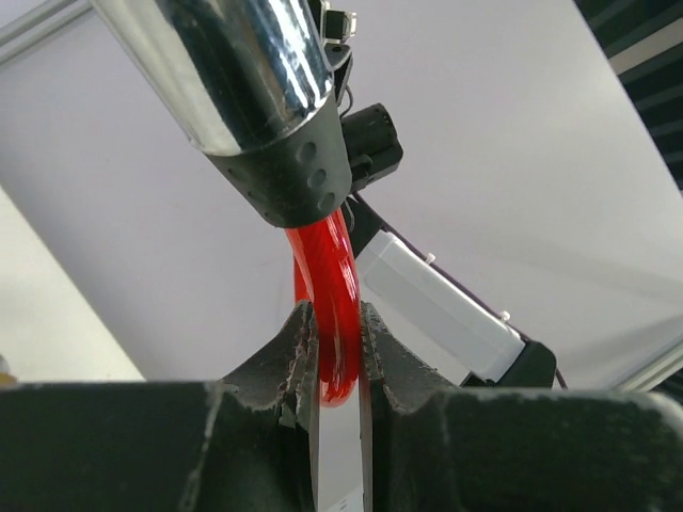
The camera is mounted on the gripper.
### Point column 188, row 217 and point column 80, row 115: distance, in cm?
~22.2 cm

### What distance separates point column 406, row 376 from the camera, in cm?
Its depth is about 8.2 cm.

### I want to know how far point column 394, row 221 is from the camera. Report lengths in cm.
It's roughly 68.6 cm from the lens.

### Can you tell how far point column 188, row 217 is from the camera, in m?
Point column 188, row 217 sits about 0.668 m away.

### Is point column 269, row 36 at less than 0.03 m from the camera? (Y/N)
N.

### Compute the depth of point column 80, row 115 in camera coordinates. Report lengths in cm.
I'd estimate 63.9 cm.

